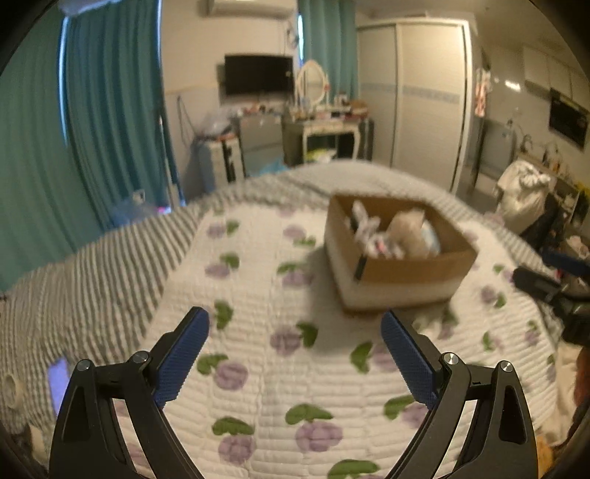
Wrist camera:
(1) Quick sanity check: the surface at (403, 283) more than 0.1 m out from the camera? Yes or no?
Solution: yes
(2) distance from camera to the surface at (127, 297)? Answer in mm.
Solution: 318 mm
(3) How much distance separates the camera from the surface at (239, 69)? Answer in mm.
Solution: 1566 mm
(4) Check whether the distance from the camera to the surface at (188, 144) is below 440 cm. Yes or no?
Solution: yes
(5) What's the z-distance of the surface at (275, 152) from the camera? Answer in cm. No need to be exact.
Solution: 195 cm
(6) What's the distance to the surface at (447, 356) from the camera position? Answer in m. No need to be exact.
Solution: 0.06 m
